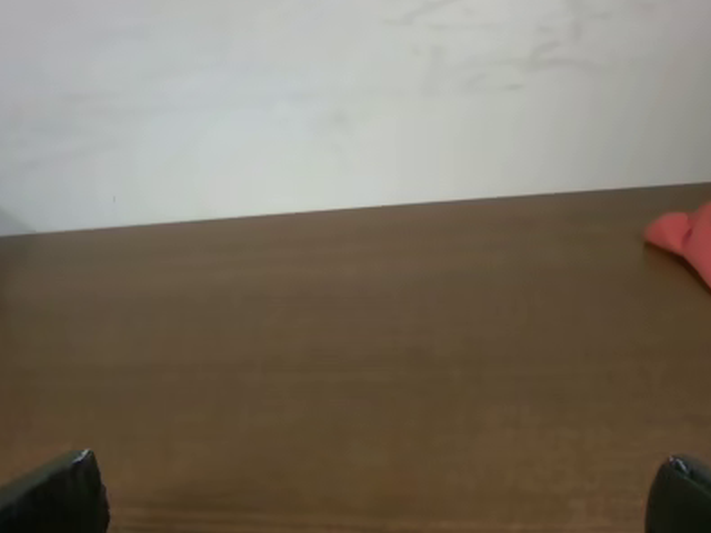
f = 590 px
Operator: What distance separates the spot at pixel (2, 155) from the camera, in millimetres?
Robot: 653 millimetres
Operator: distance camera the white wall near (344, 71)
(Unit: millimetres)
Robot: 572 millimetres
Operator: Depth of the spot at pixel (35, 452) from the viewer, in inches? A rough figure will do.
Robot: 14 inches
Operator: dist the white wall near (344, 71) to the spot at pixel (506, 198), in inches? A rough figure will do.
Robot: 8 inches
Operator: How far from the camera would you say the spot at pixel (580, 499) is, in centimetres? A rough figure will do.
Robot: 28 centimetres
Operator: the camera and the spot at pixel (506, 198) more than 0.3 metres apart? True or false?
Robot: true
